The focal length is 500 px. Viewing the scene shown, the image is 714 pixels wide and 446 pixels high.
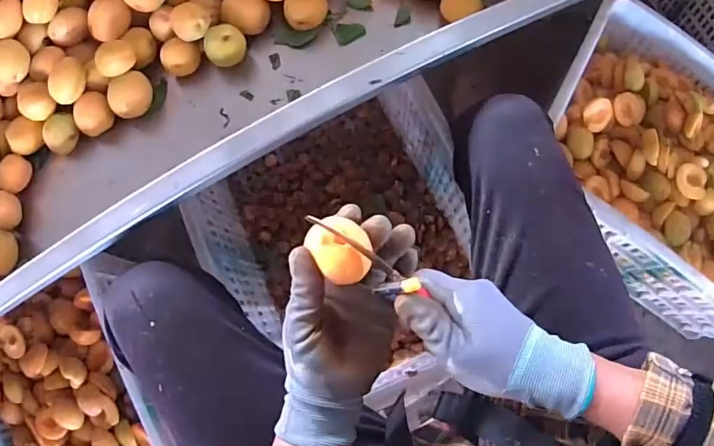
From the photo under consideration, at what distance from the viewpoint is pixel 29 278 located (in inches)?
16.42

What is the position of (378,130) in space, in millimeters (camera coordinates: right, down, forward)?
(39, -169, 899)

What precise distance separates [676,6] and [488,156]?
0.859m

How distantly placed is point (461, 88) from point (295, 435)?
739mm

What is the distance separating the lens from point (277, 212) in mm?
862

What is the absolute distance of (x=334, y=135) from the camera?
0.909 metres

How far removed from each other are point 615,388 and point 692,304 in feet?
1.822

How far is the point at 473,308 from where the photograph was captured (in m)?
0.320

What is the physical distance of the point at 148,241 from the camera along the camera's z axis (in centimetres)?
97.2

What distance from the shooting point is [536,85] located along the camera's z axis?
0.902m

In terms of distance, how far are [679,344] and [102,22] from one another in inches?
44.66

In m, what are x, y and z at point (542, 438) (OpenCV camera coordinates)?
(0.157, 0.182, 0.368)

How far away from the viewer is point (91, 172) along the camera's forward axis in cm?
50.2

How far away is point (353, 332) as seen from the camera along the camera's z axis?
0.366 m

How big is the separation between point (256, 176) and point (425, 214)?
326mm

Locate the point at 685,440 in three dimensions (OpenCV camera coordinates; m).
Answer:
(0.235, 0.155, 0.270)

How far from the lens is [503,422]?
375 mm
